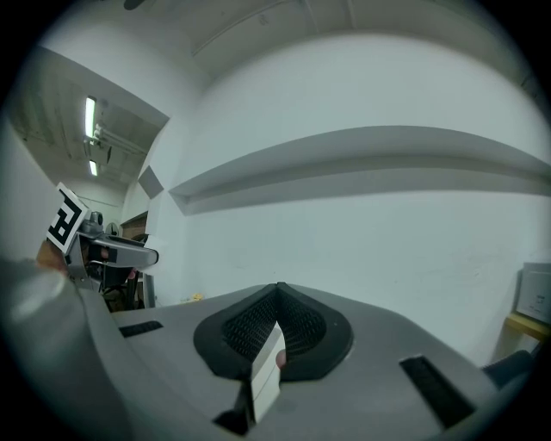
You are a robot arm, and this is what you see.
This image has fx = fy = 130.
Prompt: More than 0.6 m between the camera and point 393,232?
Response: No

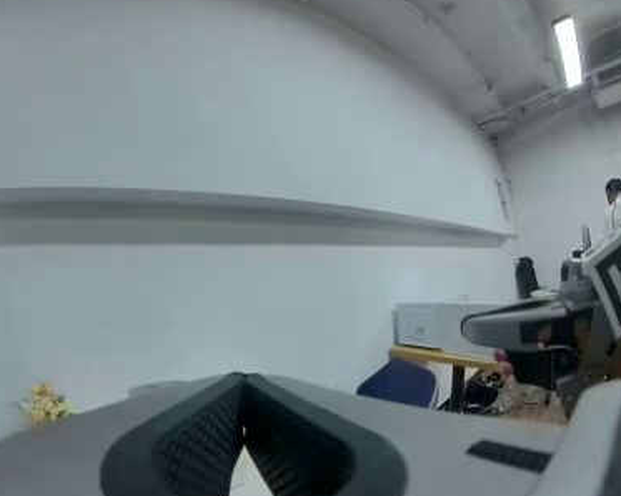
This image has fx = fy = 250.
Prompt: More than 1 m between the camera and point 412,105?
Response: Yes

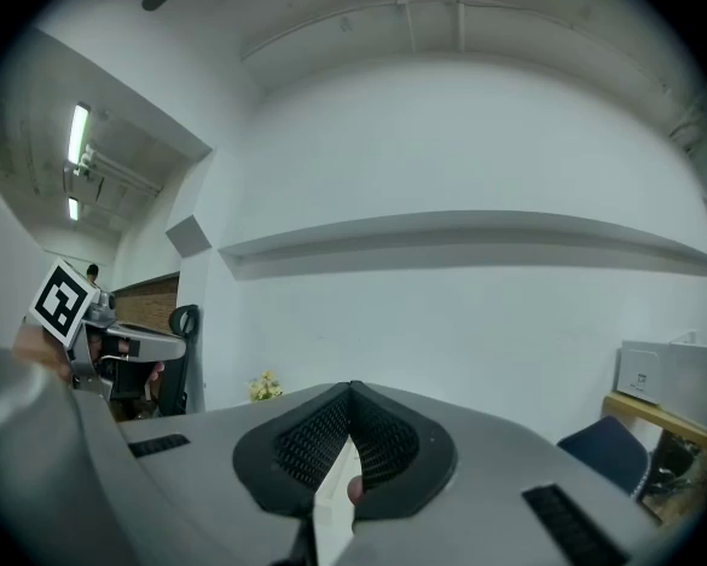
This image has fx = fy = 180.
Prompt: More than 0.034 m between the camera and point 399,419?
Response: Yes

